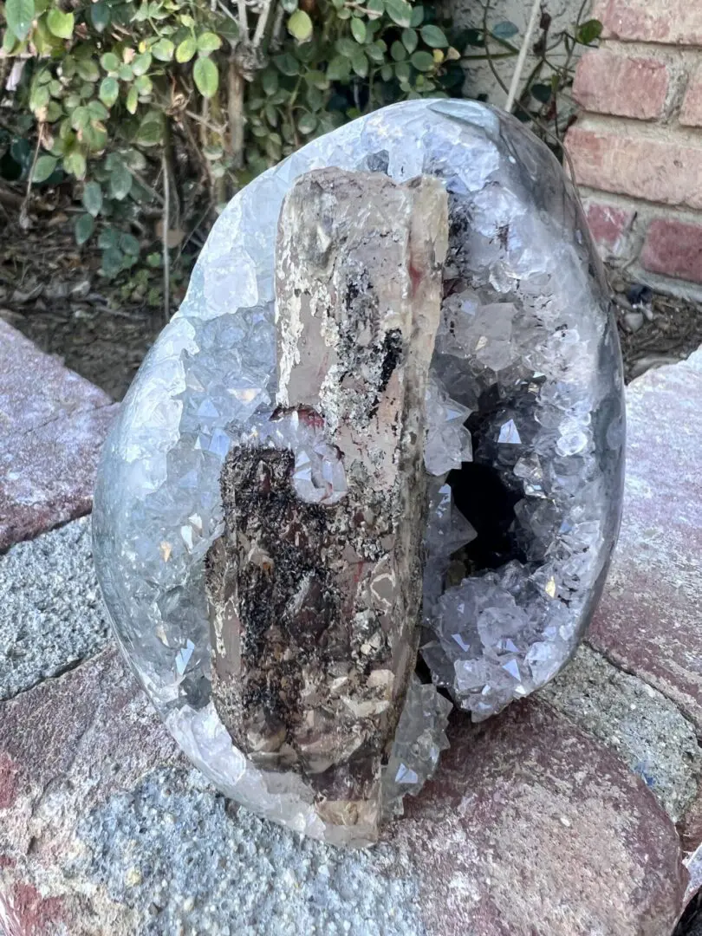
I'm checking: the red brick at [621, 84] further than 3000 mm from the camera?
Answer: No
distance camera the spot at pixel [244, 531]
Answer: The spot at pixel [244, 531] sits about 525 mm away.
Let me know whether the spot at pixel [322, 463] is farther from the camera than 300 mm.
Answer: Yes
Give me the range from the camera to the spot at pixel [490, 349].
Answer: Approximately 552 mm.
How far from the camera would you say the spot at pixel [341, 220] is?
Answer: It's 492 mm away.
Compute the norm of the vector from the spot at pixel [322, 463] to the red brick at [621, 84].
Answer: It comes to 797 mm.
